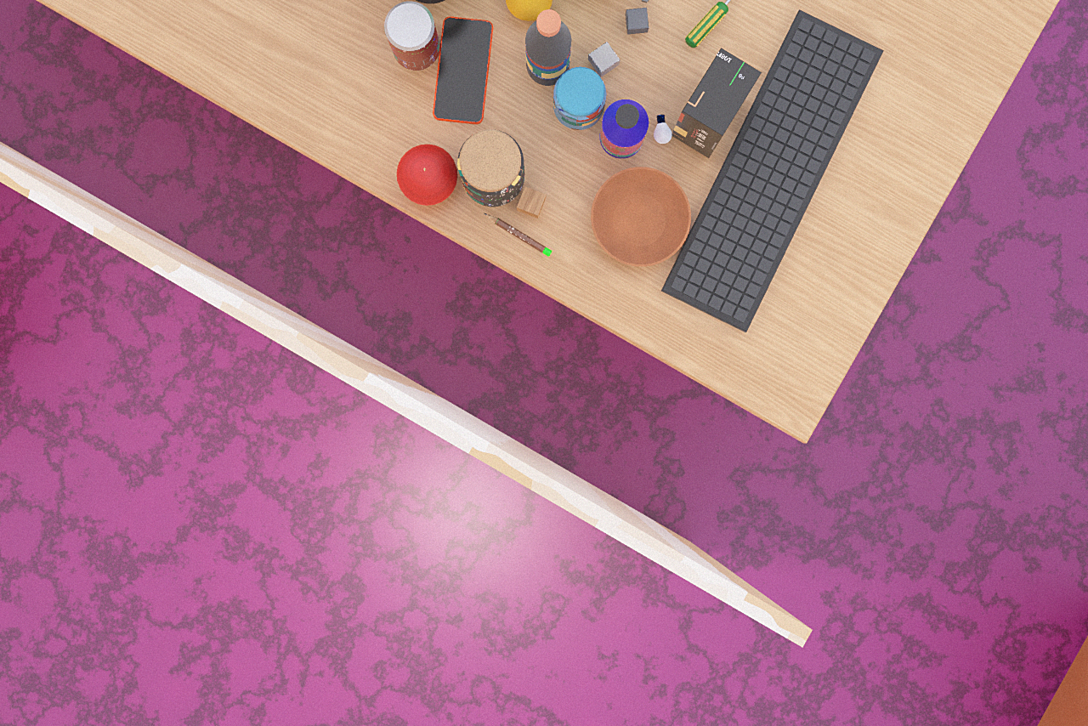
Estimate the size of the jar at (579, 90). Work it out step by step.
Real size ≈ 8.5 cm
Endpoints: (579, 67), (579, 129)
Size in pixels = 129 − 67 = 62 px
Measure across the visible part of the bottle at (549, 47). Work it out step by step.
Real size ≈ 5.8 cm
Endpoints: (525, 47), (570, 47)
Size in pixels = 570 − 525 = 45 px
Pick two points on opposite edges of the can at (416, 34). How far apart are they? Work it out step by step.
Real size ≈ 6.3 cm
Endpoints: (389, 43), (435, 28)
Size in pixels = √((435 − 389)² + (43 − 28)²) = 48 px
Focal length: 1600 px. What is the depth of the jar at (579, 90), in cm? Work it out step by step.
Distance = focal length × real size ÷ size in pixels = 1600 × 8.5 ÷ 62 = 219.4 cm
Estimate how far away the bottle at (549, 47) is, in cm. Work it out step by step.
Distance = focal length × real size ÷ size in pixels = 1600 × 5.8 ÷ 45 = 206.2 cm
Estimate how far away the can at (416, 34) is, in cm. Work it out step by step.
Distance = focal length × real size ÷ size in pixels = 1600 × 6.3 ÷ 48 = 210.0 cm
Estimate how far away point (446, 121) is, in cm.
220.4
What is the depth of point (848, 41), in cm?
219.7
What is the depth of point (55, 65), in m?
2.928
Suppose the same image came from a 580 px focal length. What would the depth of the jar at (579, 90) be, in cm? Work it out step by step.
Distance = focal length × real size ÷ size in pixels = 580 × 8.5 ÷ 62 = 79.5 cm
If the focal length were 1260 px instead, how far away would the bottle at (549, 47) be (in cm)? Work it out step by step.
Distance = focal length × real size ÷ size in pixels = 1260 × 5.8 ÷ 45 = 162.4 cm
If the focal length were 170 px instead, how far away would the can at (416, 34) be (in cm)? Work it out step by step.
Distance = focal length × real size ÷ size in pixels = 170 × 6.3 ÷ 48 = 22.3 cm
